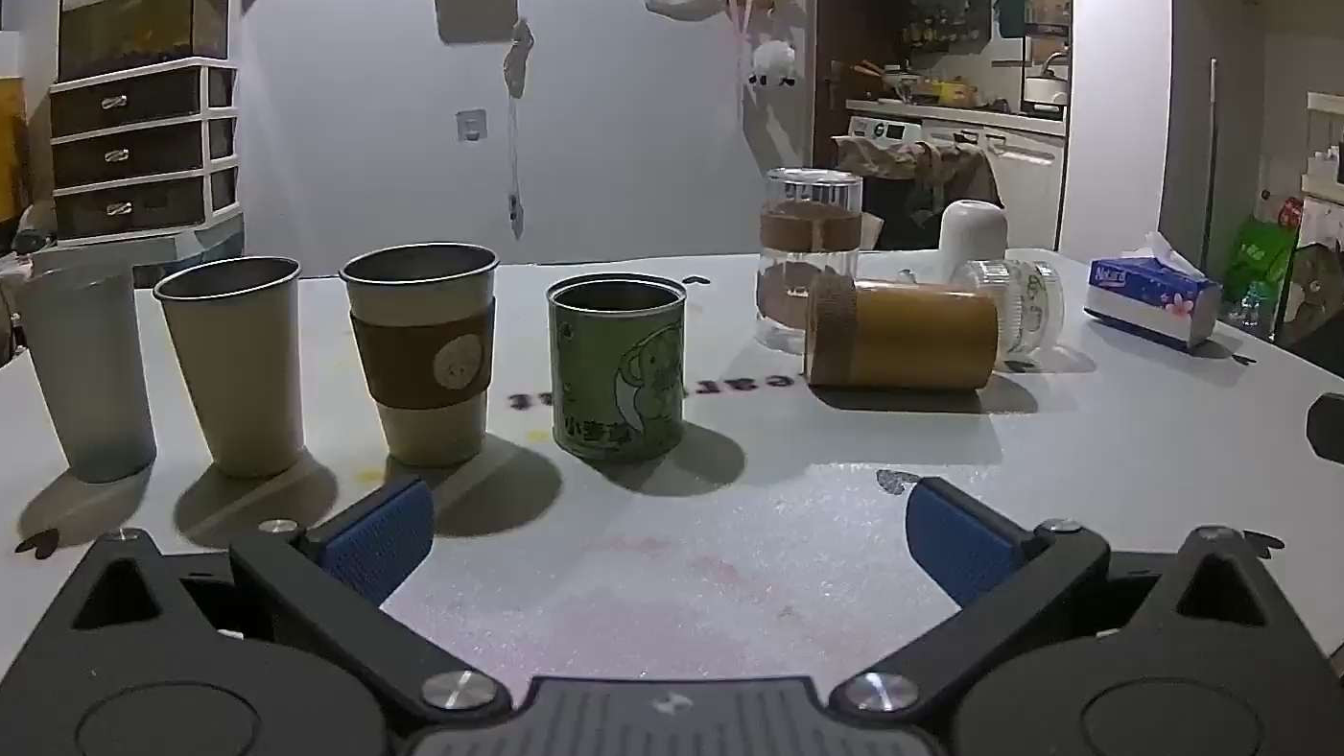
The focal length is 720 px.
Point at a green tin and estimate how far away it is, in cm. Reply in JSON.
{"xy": [615, 327], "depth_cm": 32.3}
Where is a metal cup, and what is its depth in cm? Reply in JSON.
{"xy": [423, 301], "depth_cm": 29.9}
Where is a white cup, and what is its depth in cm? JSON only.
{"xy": [972, 232], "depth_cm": 53.3}
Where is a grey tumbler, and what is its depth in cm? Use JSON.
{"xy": [77, 314], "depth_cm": 25.9}
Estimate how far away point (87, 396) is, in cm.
27.0
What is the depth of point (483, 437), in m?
0.364
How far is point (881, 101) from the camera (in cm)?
285.1
